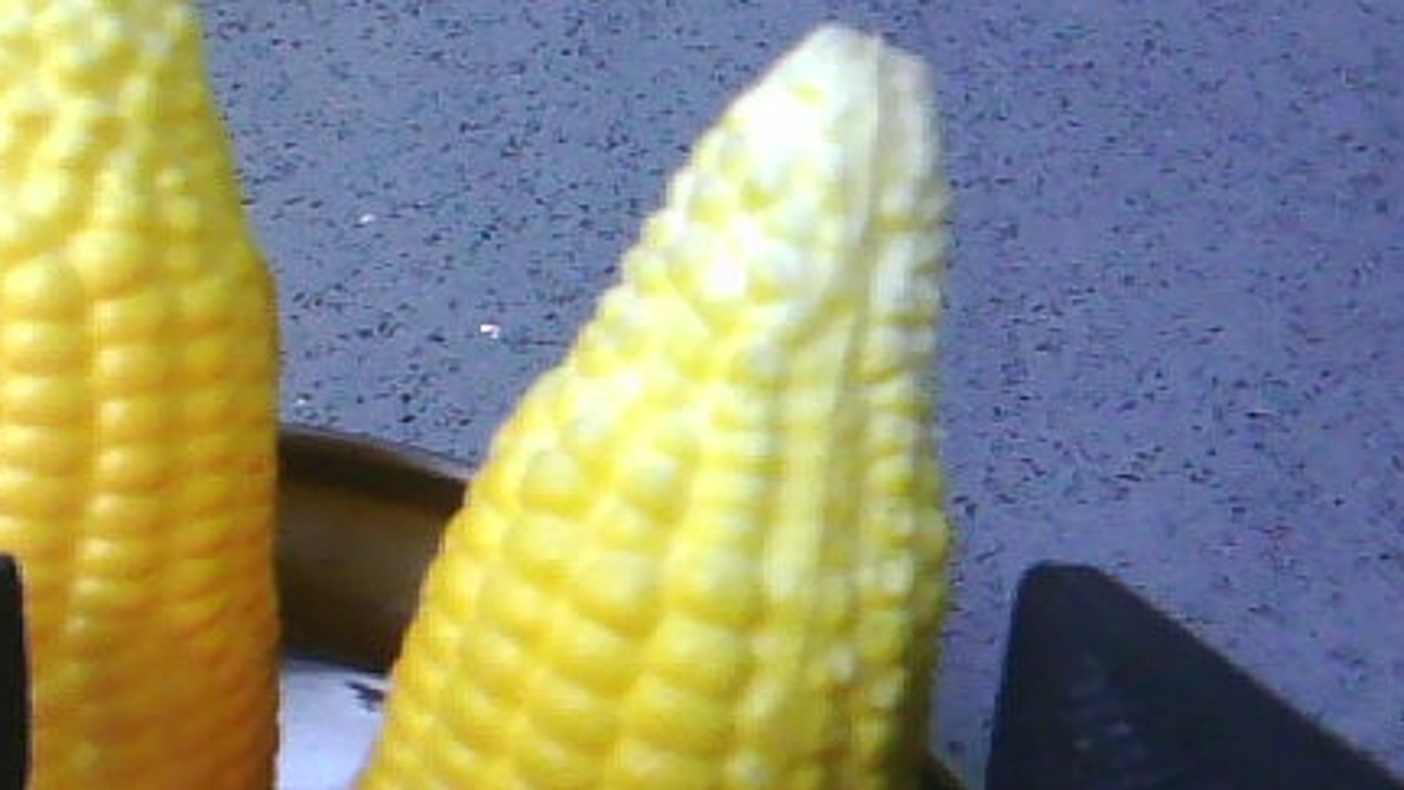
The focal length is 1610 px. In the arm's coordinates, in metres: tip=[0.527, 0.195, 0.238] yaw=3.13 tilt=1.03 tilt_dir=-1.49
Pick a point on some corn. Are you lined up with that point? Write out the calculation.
Corn: at (47, 326)
Where the gripper would land if lowered vertically: (513, 694)
Offset right in the picture: about -0.036 m
Offset up in the picture: about 0.028 m
Picture right, in the arm's axes = (cos(yaw), sin(yaw)) = (cos(3.13), sin(3.13)) = (-1.000, 0.012)
Picture up, in the arm's axes = (-sin(yaw), cos(yaw)) = (-0.012, -1.000)
Move = offset right * picture right + offset up * picture up = -0.036 * (-1.000, 0.012) + 0.028 * (-0.012, -1.000) = (0.036, -0.028) m
Goal = tip + move = (0.527, 0.195) + (0.036, -0.028) = (0.563, 0.167) m
Distance to move = sqrt(0.036^2 + (-0.028)^2) = 0.046 m
Lined up (within 0.02 m)? 0.046 >= 0.02, so no
